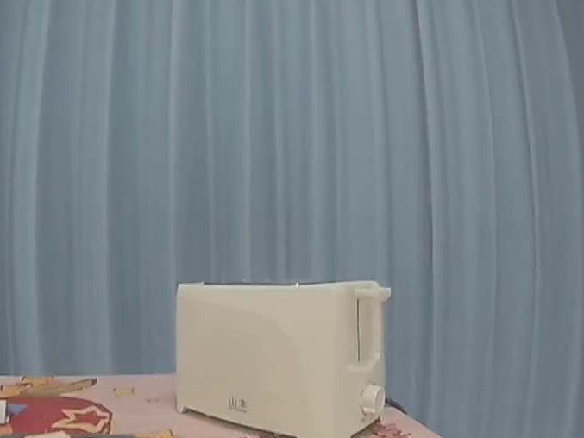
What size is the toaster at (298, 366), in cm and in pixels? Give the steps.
Physical size ≈ 23.3 cm
Opposite edges: (177, 366), (383, 366)
Size in pixels = 383 - 177 = 206 px
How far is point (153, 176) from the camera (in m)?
1.190
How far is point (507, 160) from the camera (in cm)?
133.9
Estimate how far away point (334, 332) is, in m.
0.405
